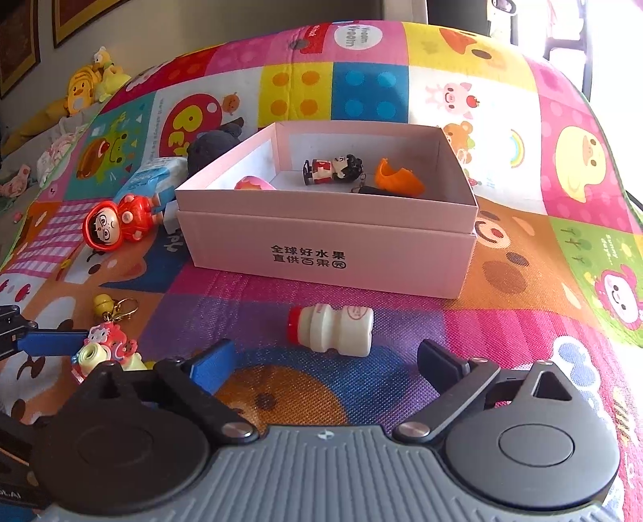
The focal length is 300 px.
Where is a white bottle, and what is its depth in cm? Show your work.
Position in the image: (318, 327)
Edge pixels: (287, 326), (371, 332)
Size in pixels = √((371 - 287)² + (332 - 326)²) = 84 px
Actual size ≈ 4.4 cm
Depth = focal length · actual size / size in pixels = 300 · 4.4 / 84 = 15.7 cm
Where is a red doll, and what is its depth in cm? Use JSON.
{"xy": [110, 223], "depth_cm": 23.5}
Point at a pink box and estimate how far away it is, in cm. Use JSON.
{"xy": [326, 234], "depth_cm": 17.5}
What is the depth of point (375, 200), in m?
0.157
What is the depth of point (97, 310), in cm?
17.7
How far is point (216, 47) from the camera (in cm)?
37.9
